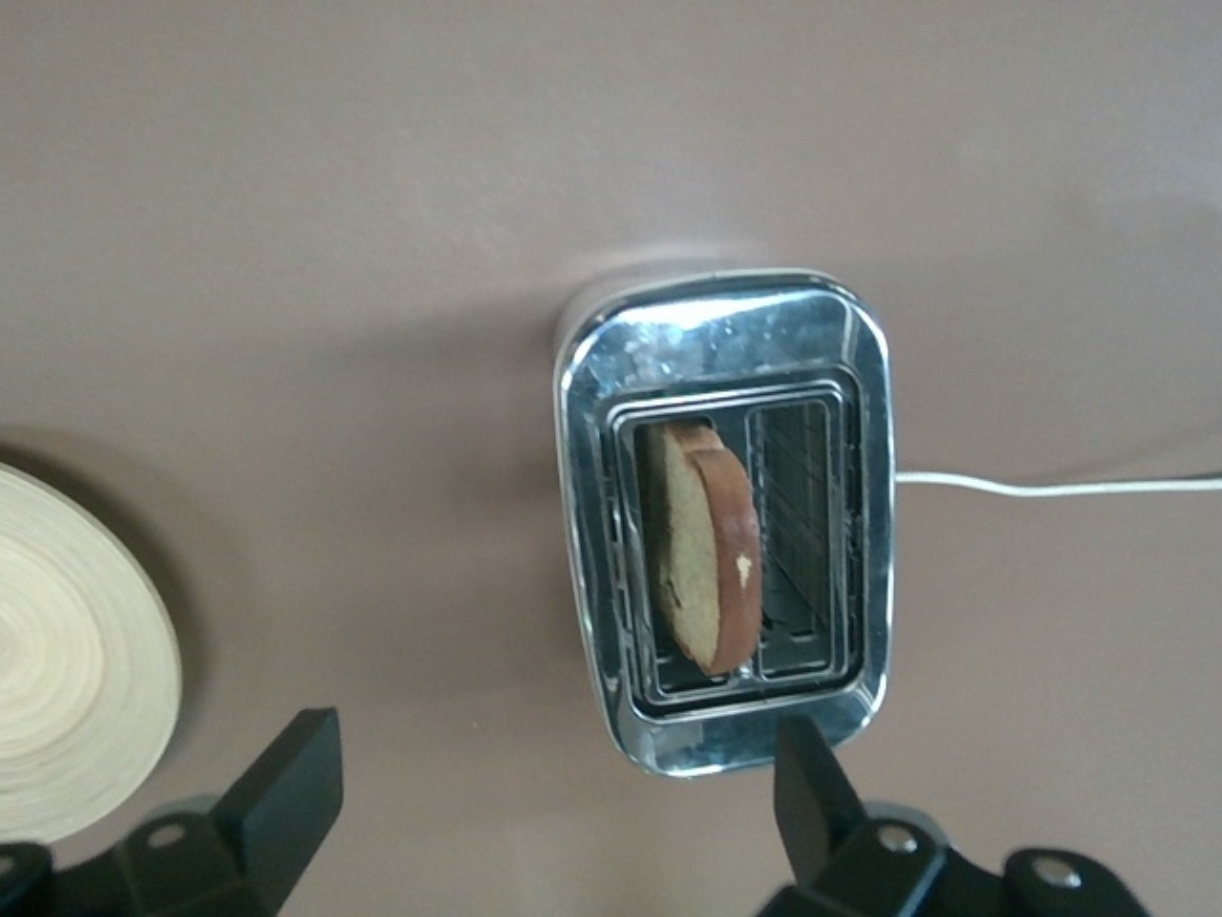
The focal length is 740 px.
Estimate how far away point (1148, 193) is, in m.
0.496
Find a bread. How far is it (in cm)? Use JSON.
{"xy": [701, 545], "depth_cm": 30.6}
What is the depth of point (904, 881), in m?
0.096
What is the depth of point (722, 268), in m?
0.487
